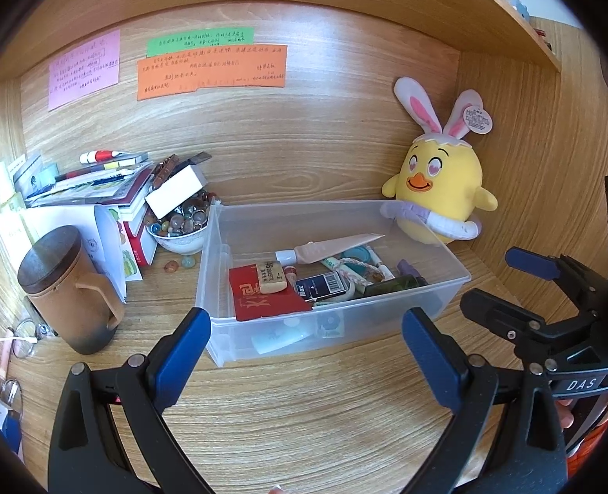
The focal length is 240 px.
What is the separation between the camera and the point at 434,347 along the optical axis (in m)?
0.075

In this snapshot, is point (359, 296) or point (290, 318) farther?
point (359, 296)

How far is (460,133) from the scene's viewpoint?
0.288m

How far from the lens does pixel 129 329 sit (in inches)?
8.11

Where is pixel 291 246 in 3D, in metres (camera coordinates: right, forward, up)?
(-0.017, 0.326, 0.001)

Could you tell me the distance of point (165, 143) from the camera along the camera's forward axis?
0.911 ft

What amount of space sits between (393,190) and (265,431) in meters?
0.399

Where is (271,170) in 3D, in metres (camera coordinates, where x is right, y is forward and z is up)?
(-0.050, 0.351, 0.116)

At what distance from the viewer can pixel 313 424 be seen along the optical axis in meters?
0.161

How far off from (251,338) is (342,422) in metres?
0.106

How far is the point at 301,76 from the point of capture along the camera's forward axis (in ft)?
0.898

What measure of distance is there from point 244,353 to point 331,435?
104mm

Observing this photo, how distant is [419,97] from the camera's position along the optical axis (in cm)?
29.3

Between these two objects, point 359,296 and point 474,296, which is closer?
point 474,296

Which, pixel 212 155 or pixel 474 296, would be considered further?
pixel 212 155

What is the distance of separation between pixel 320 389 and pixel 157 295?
0.214 m

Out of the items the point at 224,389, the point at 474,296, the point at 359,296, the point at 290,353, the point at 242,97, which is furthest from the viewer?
the point at 242,97

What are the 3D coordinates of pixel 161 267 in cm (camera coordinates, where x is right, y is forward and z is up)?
(-19.5, 28.7, -2.8)

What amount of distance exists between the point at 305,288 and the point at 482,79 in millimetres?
442

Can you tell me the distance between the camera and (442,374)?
0.066 m

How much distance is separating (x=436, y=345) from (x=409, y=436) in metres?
0.152

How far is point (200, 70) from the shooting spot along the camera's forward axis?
23.0 centimetres

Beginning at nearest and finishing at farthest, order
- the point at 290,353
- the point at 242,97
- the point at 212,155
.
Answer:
the point at 290,353, the point at 242,97, the point at 212,155
